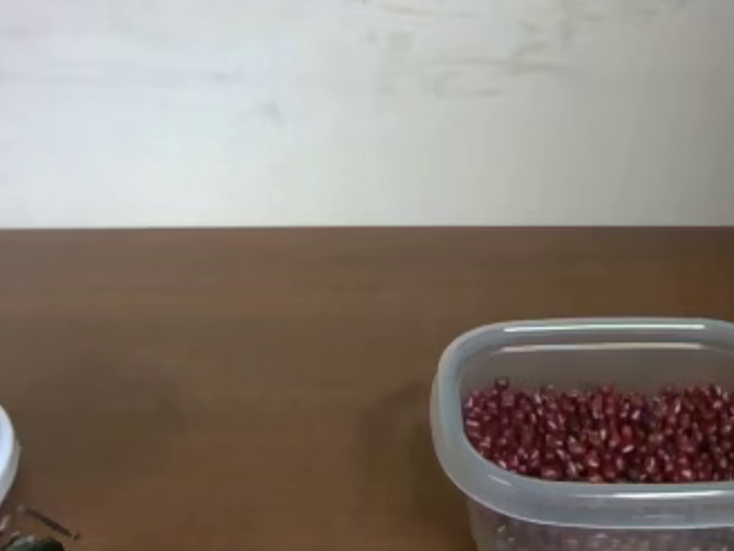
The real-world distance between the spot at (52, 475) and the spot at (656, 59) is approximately fifty centimetres.
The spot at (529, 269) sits fifty-five centimetres from the camera.
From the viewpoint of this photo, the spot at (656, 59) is fifty-five centimetres away.
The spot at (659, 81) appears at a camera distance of fifty-six centimetres.
